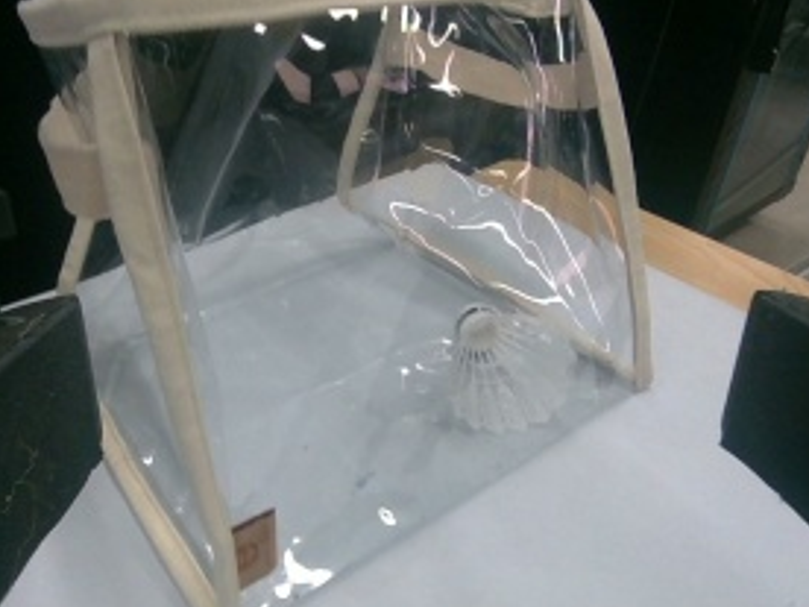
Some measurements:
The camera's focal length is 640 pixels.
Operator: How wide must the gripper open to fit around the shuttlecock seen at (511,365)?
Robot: About 6.2 cm.
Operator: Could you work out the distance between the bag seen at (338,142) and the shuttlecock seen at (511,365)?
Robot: About 17.2 cm.
